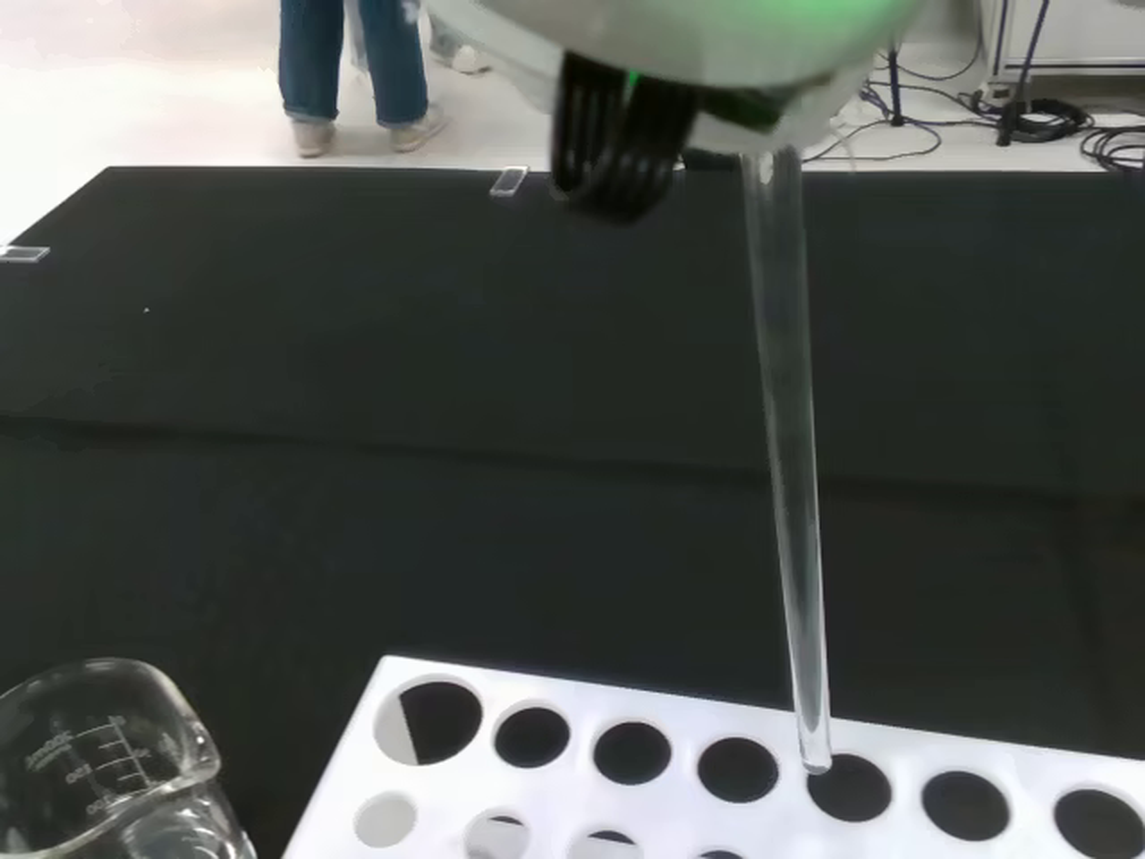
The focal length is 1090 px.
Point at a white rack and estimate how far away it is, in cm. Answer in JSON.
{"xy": [716, 772], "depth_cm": 30.5}
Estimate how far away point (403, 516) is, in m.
0.53
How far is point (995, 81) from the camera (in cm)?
264.5
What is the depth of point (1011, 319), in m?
0.61
